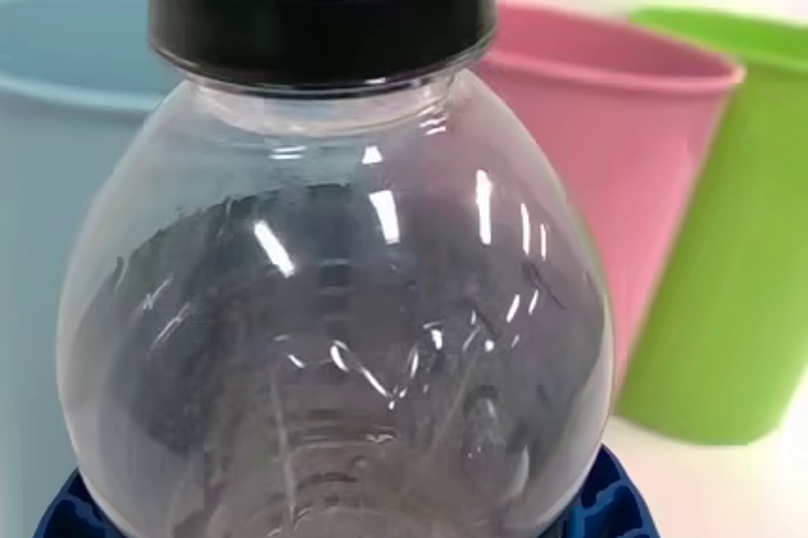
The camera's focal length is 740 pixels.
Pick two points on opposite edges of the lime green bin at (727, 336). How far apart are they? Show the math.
Real size ≈ 26.7 cm
Edge pixels: (710, 442), (726, 14)
Size in pixels = √((726 − 710)² + (442 − 14)²) = 428 px
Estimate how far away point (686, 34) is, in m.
0.471
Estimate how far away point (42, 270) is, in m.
0.212
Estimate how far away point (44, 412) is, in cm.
23.4
